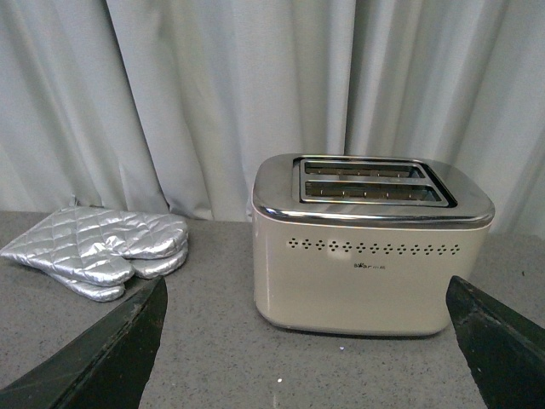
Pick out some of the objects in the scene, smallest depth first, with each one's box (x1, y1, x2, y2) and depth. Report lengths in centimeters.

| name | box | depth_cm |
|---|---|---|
| cream toaster | [252, 154, 495, 336] | 33.5 |
| silver oven mitt | [0, 206, 188, 301] | 49.8 |
| white curtain | [0, 0, 545, 238] | 51.3 |

